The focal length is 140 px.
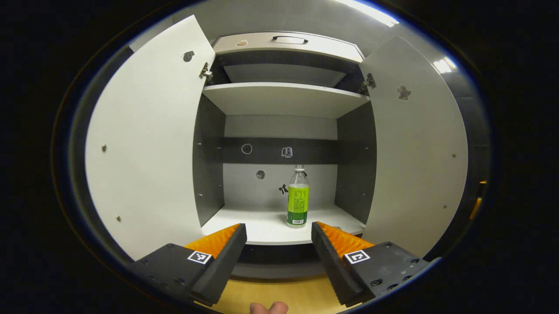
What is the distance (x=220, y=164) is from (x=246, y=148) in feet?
0.422

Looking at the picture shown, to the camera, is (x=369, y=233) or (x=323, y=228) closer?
(x=323, y=228)

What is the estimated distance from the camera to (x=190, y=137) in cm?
27.1

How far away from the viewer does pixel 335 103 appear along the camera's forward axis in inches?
15.84

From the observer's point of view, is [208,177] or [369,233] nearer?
[369,233]

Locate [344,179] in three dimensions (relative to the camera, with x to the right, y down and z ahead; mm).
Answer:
(260, 89, 510)

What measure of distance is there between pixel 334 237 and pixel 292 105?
0.460 meters

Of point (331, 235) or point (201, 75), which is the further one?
point (201, 75)

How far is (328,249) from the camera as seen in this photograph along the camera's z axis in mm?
88

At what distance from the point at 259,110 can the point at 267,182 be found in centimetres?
32.9

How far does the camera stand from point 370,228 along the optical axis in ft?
0.913

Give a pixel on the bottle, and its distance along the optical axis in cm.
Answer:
(298, 198), 37.9 cm

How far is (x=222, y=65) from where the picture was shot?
1.200 ft

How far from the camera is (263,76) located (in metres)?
0.479

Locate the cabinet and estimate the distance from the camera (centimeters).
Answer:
(279, 100), 41.7 centimeters

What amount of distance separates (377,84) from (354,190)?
1.308 ft

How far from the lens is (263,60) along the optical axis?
0.361 m

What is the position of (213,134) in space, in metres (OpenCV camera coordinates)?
(-0.227, -0.098, 0.438)

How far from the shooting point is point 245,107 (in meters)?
0.477
